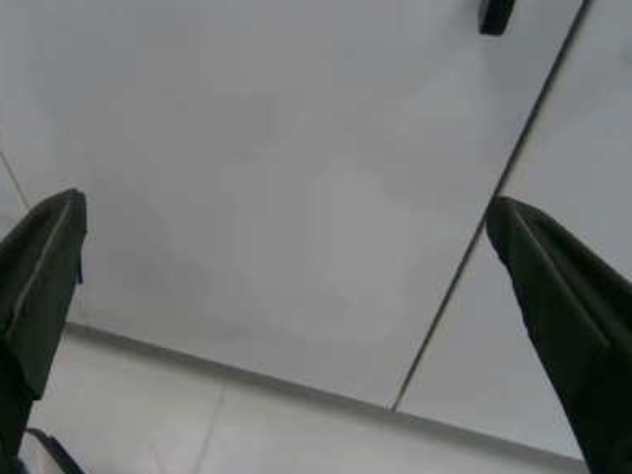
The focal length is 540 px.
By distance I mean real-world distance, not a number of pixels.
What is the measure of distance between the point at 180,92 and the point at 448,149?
6.87 inches

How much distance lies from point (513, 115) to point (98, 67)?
259 mm

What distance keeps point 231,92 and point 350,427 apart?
489mm

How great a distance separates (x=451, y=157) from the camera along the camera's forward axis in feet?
1.092

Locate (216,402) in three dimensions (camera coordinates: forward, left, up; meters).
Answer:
(0.704, 0.134, -0.221)

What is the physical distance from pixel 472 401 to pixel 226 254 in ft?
0.901

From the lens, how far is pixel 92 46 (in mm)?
328

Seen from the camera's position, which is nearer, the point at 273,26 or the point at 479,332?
the point at 273,26

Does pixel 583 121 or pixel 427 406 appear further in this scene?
pixel 427 406

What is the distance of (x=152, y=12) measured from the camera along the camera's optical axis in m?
0.302

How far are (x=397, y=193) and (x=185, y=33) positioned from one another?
0.172 metres

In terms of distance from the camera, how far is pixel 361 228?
402 millimetres

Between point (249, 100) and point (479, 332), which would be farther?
point (479, 332)

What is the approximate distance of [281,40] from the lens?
0.992 feet

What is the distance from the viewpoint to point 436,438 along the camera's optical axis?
685 millimetres

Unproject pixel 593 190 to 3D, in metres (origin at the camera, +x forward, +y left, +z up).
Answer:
(0.323, -0.157, 0.027)

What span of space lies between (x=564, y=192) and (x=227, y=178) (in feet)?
0.731

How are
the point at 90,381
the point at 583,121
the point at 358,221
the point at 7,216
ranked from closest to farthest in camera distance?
the point at 583,121
the point at 358,221
the point at 7,216
the point at 90,381

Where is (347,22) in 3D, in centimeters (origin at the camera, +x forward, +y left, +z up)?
(28.6, -1.6, 11.5)

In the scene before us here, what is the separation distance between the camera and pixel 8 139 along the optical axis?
41.4 cm

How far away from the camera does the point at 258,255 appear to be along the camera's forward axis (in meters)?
0.463

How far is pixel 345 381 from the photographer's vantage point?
0.578 meters

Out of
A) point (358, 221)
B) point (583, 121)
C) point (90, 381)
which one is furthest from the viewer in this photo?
point (90, 381)
